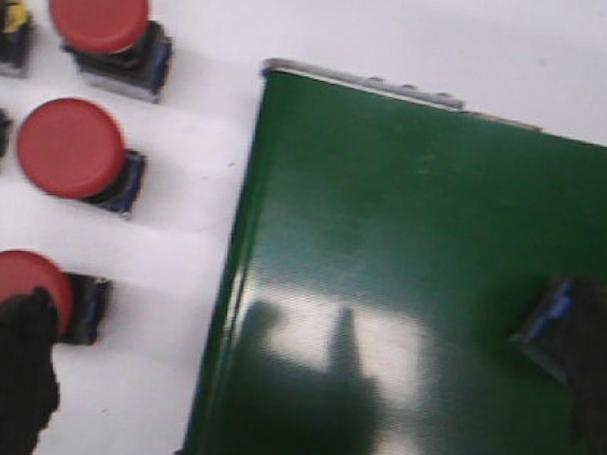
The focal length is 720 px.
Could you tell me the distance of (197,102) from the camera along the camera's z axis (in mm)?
344

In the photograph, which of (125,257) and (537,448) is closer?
(537,448)

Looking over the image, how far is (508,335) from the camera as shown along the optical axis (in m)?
0.271

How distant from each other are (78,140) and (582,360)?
8.22 inches

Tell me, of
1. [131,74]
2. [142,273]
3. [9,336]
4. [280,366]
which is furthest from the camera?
[142,273]

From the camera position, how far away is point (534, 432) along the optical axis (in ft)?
0.875

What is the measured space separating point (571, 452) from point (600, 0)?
0.750 feet

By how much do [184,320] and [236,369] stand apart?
0.248 feet

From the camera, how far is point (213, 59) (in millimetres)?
347

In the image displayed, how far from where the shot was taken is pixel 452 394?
267 millimetres

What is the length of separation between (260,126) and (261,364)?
0.090 m

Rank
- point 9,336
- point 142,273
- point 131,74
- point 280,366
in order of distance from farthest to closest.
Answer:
point 142,273
point 131,74
point 280,366
point 9,336

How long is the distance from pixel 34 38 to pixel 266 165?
0.147 meters

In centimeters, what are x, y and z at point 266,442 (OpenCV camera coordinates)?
(-1.3, 7.5, 26.0)

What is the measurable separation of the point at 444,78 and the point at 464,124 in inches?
3.28

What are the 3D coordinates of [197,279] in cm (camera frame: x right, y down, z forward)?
(-4.9, 2.4, 33.4)

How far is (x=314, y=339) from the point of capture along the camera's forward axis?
266 mm

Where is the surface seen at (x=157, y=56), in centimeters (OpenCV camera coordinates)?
(-6.5, -7.6, 31.6)

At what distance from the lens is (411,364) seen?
26.7 centimetres

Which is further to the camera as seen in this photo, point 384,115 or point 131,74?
point 131,74

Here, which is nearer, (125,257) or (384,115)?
(384,115)

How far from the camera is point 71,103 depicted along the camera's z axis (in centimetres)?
26.5

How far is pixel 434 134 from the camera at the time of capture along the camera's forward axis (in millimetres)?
278
